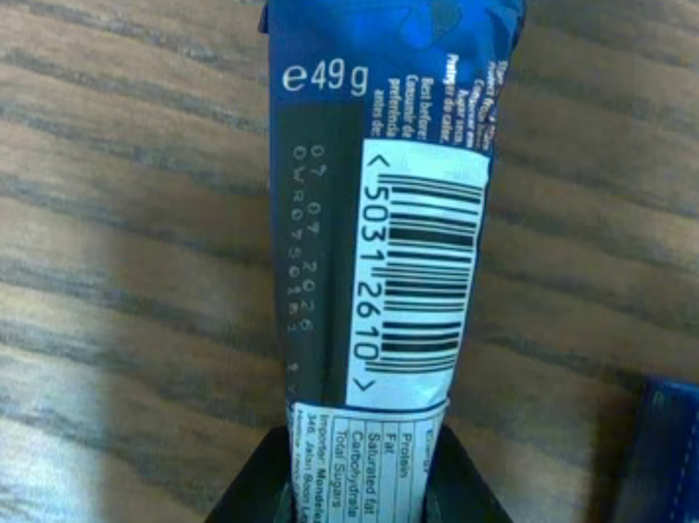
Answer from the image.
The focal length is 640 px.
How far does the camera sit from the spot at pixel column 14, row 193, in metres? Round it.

0.10

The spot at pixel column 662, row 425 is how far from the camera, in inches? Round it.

4

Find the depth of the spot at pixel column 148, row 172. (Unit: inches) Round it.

4

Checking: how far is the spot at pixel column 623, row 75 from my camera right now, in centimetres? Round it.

10

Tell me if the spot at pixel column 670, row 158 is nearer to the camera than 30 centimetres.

Yes

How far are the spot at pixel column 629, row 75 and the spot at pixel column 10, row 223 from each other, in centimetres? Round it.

10

